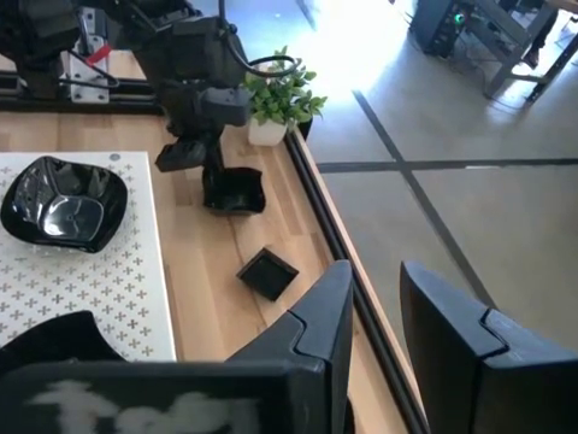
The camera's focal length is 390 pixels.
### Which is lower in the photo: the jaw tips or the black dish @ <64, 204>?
the jaw tips

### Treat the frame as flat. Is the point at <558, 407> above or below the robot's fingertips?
below

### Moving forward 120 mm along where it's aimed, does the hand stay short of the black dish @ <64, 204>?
yep

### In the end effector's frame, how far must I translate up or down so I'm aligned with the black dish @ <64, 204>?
51 mm down

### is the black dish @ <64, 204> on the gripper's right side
nope

